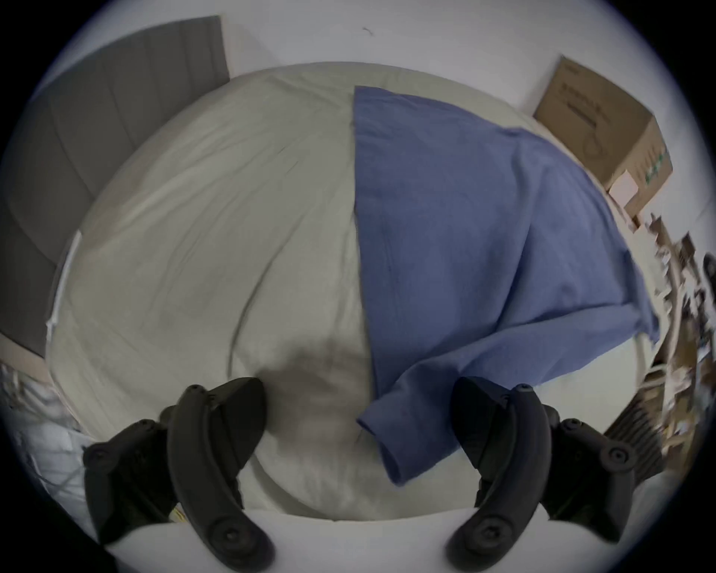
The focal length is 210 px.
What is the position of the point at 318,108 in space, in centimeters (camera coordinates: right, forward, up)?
(-5.4, 21.7, 24.2)

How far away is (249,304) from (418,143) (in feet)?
0.720

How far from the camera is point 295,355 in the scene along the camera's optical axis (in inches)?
4.26

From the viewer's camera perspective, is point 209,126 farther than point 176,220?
Yes

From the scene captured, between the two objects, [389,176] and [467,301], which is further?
[389,176]

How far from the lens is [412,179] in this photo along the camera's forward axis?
0.161m

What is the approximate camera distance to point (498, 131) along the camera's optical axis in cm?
24.3

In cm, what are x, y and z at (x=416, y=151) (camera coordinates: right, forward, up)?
(5.8, 17.9, 13.6)

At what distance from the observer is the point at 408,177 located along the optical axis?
162mm

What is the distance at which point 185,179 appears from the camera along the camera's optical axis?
0.153m

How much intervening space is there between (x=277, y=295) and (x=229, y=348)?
0.139 ft

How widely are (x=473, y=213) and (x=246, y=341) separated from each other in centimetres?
20.0

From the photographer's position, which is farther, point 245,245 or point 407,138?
point 407,138

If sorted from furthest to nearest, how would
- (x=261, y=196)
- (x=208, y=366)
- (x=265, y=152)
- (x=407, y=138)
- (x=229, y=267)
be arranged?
(x=407, y=138)
(x=265, y=152)
(x=261, y=196)
(x=229, y=267)
(x=208, y=366)

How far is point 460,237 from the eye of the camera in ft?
0.507

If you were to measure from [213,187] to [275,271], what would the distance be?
0.380 ft

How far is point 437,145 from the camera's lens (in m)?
0.190

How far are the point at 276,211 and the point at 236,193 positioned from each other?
4.7cm

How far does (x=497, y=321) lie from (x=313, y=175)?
182 millimetres

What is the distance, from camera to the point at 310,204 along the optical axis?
0.465 ft

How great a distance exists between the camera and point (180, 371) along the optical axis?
0.094 m

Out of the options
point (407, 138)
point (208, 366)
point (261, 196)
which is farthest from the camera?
point (407, 138)

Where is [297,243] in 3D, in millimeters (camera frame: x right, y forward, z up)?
(-39, 130, 28)
